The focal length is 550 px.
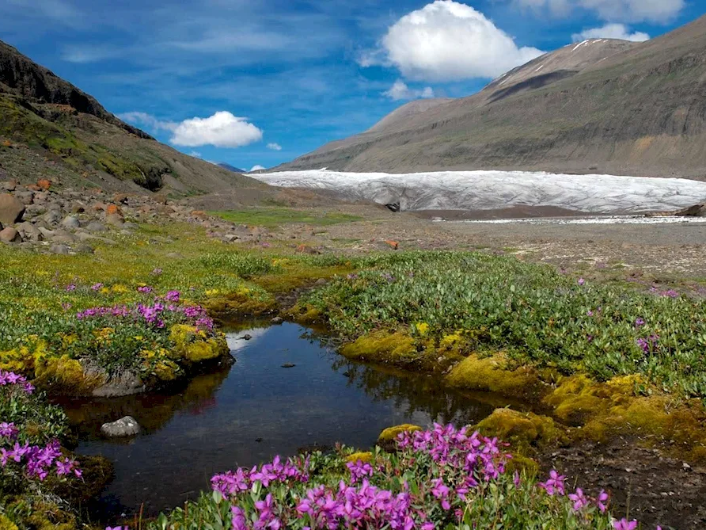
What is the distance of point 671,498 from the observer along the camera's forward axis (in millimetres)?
6576

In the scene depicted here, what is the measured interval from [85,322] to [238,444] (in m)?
5.24

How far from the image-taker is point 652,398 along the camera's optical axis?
8843mm

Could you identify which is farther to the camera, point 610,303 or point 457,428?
point 610,303

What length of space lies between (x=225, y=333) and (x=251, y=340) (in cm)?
106

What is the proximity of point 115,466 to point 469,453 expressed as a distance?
5099mm

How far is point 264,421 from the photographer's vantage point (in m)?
9.18

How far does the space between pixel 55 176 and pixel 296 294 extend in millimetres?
43307

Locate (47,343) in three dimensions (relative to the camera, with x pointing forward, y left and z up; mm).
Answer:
(10666, 5930, -1521)

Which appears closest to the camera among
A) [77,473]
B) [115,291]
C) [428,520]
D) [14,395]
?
[428,520]

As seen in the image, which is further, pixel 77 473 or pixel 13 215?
pixel 13 215

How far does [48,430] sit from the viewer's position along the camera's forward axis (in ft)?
24.4

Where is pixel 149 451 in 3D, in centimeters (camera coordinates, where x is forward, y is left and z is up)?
(801, 297, -273)

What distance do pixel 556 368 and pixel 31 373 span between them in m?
9.98

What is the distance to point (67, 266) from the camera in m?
19.4

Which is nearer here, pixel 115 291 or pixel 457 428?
pixel 457 428

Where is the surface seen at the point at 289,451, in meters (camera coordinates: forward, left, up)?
(8.03, 0.93, -2.75)

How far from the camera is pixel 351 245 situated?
3544 cm

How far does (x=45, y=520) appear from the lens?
5254 mm

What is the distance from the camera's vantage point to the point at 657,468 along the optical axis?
7.29 meters

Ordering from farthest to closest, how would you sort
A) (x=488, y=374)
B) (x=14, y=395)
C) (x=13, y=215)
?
1. (x=13, y=215)
2. (x=488, y=374)
3. (x=14, y=395)

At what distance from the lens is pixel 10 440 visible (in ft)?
21.0

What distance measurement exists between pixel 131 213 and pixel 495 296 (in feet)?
103
